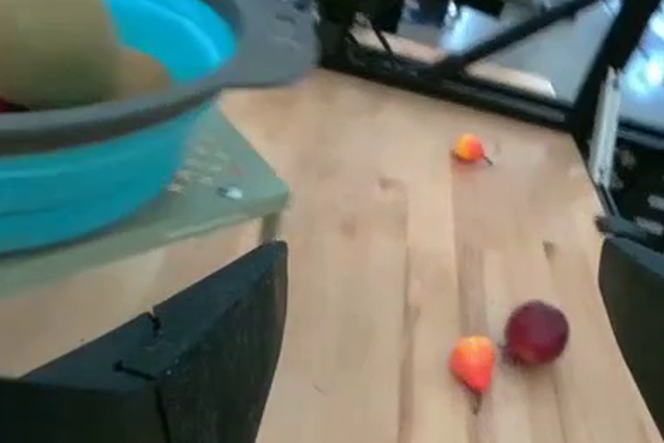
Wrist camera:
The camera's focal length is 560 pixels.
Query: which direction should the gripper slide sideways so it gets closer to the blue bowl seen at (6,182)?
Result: Left
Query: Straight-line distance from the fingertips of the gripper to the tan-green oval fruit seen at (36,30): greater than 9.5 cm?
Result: Yes
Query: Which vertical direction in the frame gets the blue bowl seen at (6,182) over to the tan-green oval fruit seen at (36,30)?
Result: Up
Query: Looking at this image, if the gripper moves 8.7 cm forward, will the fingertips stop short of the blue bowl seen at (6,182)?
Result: No
